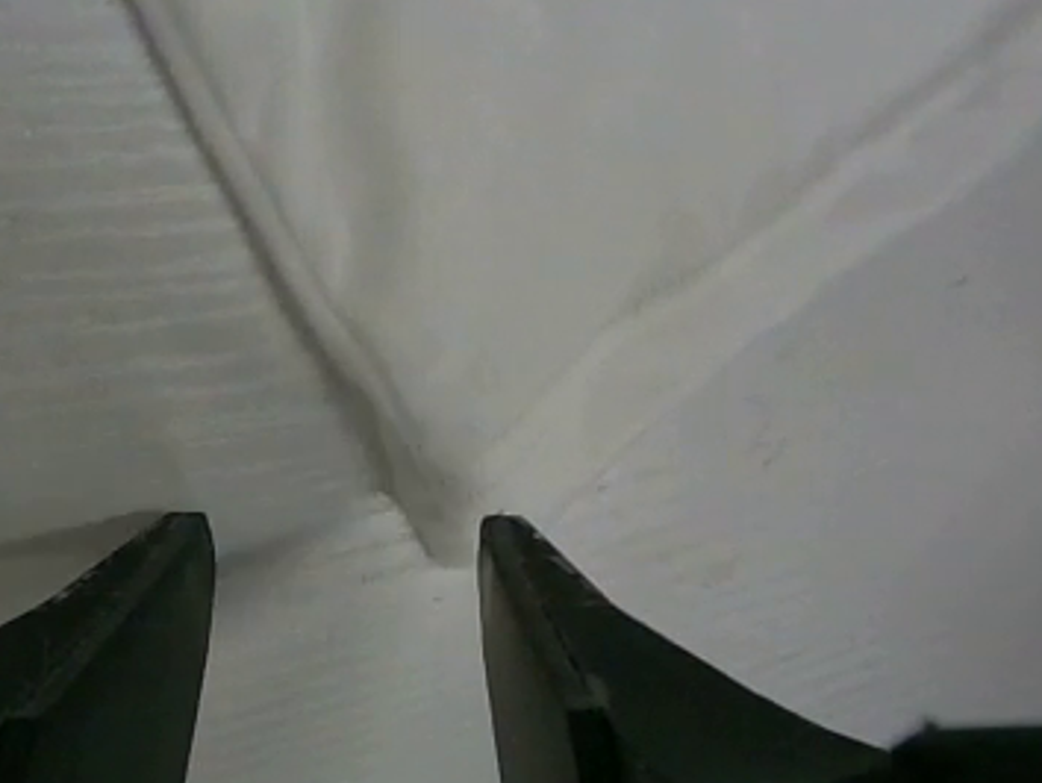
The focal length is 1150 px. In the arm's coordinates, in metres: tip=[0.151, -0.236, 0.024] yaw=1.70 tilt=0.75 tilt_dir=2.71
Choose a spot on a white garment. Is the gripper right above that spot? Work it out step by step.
White garment: pixel (578, 22)
Spot straight below the gripper: (293, 504)
Offset right in the picture: about 0.043 m
Offset up in the picture: about 0.065 m
Picture right, in the arm's axes = (cos(yaw), sin(yaw)) = (cos(1.70), sin(1.70)) = (-0.129, 0.992)
Picture up, in the arm's axes = (-sin(yaw), cos(yaw)) = (-0.992, -0.129)
Move = offset right * picture right + offset up * picture up = 0.043 * (-0.129, 0.992) + 0.065 * (-0.992, -0.129) = (-0.070, 0.034) m
New position = tip + move = (0.151, -0.236) + (-0.070, 0.034) = (0.081, -0.202) m
Distance to move = sqrt((-0.070)^2 + 0.034^2) = 0.078 m
Lined up (within 0.02 m)? 0.078 >= 0.02, so no
